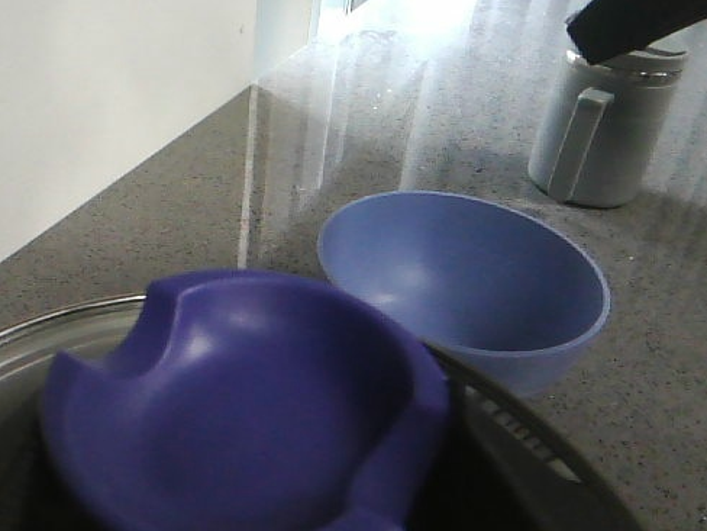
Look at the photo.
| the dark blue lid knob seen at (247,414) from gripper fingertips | 11 millimetres |
